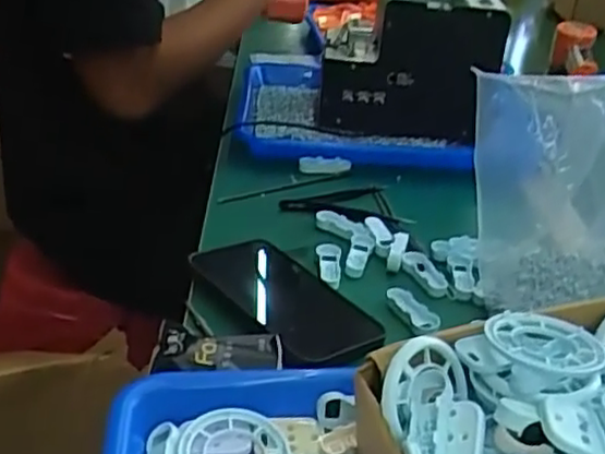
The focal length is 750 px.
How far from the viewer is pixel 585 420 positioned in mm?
324

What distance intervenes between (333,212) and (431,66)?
195 mm

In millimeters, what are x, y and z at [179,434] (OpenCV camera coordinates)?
(-64, 108, 394)

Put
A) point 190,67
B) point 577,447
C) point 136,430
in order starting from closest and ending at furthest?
point 577,447
point 136,430
point 190,67

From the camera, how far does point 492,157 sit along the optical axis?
49.1cm

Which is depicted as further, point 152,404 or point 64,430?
point 64,430

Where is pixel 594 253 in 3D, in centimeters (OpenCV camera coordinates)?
(20.6, 1.9, 52.7)

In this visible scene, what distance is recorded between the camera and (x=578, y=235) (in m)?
0.52

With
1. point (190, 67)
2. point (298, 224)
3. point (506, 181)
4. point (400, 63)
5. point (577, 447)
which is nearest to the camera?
point (577, 447)

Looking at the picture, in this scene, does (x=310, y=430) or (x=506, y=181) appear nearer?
(x=310, y=430)

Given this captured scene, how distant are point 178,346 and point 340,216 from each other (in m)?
0.22

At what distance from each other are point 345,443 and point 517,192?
21.6 centimetres

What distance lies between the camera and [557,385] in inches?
13.35

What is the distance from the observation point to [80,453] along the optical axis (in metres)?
0.77

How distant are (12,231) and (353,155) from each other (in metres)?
0.69

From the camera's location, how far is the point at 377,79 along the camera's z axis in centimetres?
73.1

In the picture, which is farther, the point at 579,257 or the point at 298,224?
the point at 298,224

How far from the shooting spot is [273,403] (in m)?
0.42

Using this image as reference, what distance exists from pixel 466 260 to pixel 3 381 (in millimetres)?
453

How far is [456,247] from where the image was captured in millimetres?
587

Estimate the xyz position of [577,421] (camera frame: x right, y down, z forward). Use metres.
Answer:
(0.118, 0.084, 0.322)

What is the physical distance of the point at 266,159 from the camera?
0.70 metres

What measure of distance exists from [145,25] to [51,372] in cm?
36.5
